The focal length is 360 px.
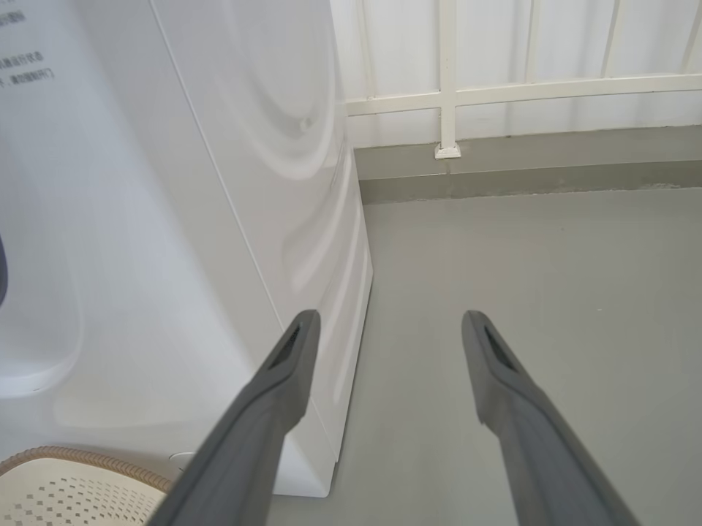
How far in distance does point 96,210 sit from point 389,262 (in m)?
0.606

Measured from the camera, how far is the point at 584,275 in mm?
635

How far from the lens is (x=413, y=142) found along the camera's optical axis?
102.8cm

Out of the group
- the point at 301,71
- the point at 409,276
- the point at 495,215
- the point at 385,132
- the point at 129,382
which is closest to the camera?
the point at 129,382

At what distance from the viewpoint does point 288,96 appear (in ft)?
1.009

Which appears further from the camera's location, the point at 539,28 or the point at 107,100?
the point at 539,28

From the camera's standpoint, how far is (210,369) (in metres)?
0.248

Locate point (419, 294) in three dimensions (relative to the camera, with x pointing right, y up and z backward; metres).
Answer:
(0.129, -0.061, -0.661)

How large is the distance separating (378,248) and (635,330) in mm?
493

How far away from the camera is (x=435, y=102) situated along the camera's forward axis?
2.844 feet

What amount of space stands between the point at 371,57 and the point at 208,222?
34.44 inches

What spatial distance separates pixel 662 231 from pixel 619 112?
464 millimetres

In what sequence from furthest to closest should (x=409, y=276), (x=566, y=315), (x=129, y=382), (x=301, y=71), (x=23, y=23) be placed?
(x=409, y=276) → (x=566, y=315) → (x=301, y=71) → (x=129, y=382) → (x=23, y=23)

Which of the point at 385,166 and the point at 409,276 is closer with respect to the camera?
the point at 409,276

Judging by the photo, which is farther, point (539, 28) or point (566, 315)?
point (539, 28)

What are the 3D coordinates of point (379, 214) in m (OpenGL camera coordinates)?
(0.074, 0.124, -0.902)

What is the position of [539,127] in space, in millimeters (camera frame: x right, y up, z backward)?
(566, 409, -1017)

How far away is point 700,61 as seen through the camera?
78.6 centimetres

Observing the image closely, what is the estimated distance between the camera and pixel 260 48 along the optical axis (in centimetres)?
25.9

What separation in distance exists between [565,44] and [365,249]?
74.8 cm

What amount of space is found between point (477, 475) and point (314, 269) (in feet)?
1.003

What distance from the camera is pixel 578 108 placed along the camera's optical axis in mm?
967

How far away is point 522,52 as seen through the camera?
0.848 meters
